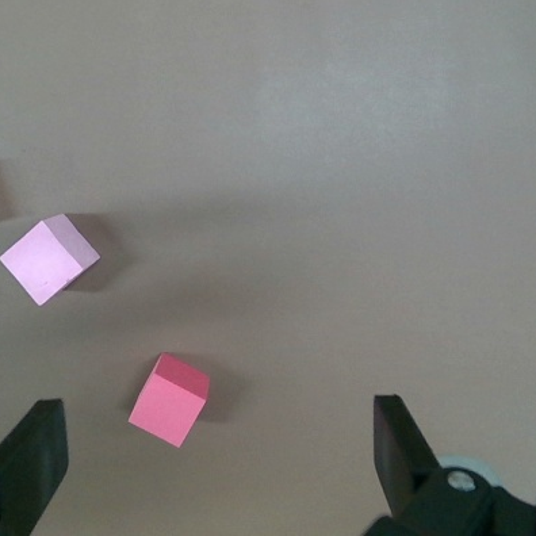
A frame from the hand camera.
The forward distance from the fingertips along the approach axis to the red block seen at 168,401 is 35 centimeters.
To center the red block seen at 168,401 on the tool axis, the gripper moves 7 centimeters to the left and 17 centimeters down.
